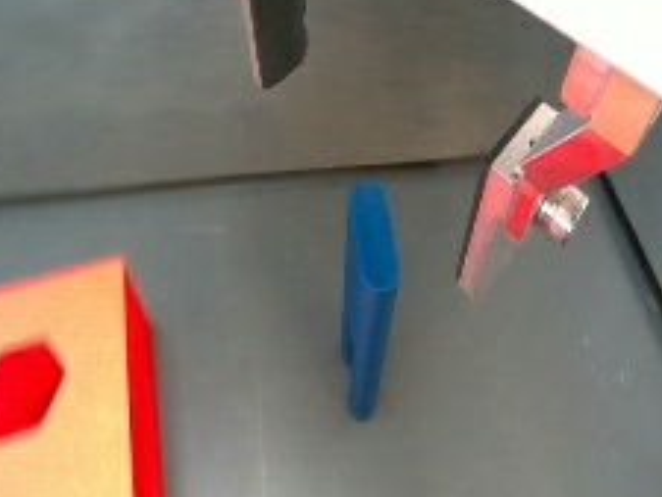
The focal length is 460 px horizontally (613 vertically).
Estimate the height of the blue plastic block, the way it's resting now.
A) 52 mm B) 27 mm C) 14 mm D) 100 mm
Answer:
D
